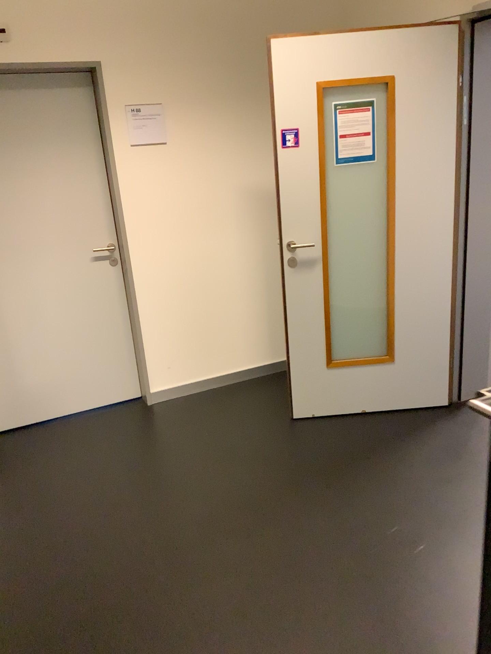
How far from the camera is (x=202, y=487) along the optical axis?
2.55 metres

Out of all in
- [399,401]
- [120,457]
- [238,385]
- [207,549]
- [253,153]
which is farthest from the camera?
[238,385]

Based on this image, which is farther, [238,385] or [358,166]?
[238,385]

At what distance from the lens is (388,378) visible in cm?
309

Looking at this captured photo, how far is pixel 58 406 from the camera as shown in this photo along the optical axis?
3.40 metres

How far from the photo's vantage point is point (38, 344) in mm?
3252

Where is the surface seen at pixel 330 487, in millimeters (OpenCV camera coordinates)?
(387, 762, 2465)

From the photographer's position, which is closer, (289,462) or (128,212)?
(289,462)

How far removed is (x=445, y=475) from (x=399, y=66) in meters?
1.94

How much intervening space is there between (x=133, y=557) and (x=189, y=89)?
2.48m

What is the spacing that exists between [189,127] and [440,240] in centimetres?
157

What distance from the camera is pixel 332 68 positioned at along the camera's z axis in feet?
8.56

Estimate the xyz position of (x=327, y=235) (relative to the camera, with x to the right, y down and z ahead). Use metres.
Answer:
(0.44, -0.45, 2.87)

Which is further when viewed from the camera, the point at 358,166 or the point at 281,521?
the point at 358,166

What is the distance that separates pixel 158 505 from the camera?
96.0 inches

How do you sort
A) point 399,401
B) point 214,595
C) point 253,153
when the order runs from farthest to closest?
point 253,153 → point 399,401 → point 214,595

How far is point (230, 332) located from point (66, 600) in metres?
2.01

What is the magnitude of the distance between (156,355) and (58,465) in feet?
3.00

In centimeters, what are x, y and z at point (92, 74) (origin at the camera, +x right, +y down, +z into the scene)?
(-83, -134, 297)

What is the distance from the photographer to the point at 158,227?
128 inches

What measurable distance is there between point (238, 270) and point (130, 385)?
40.5 inches

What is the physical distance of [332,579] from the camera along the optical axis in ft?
6.32

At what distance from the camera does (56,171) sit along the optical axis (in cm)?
307
